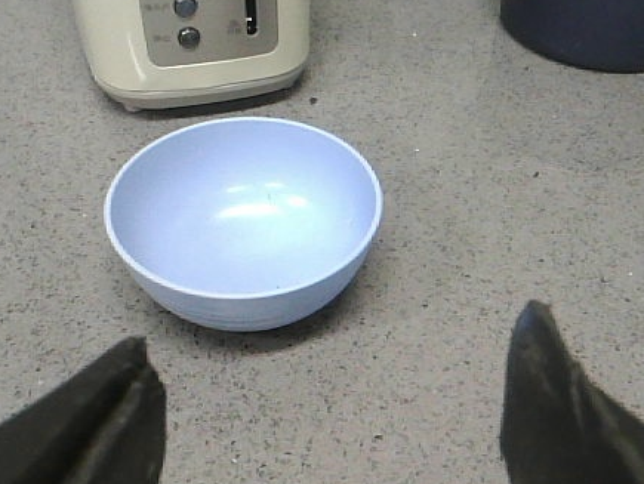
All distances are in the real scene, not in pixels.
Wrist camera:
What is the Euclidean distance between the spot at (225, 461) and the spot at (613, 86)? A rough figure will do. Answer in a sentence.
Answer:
distance from the spot at (225, 461) to the spot at (613, 86) is roughly 40 cm
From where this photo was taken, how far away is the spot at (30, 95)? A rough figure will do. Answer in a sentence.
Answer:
The spot at (30, 95) sits 52 cm from the camera.
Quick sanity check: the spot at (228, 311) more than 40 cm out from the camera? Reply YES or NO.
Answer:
NO
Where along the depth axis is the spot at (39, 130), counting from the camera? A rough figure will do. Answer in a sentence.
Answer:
In camera coordinates, the spot at (39, 130) has a depth of 49 cm.
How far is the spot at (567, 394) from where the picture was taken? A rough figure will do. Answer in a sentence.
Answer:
The distance between the lens and the spot at (567, 394) is 9 cm.
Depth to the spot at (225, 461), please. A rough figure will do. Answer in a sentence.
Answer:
The spot at (225, 461) appears at a camera distance of 32 cm.
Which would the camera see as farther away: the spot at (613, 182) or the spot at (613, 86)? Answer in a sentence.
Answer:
Between the spot at (613, 182) and the spot at (613, 86), the more distant from the lens is the spot at (613, 86).
